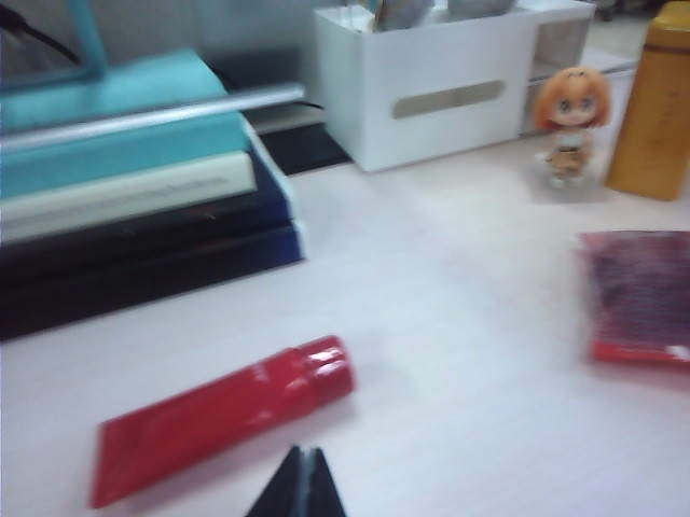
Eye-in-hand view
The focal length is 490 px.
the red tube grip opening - 3.3 cm
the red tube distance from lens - 22.5 cm
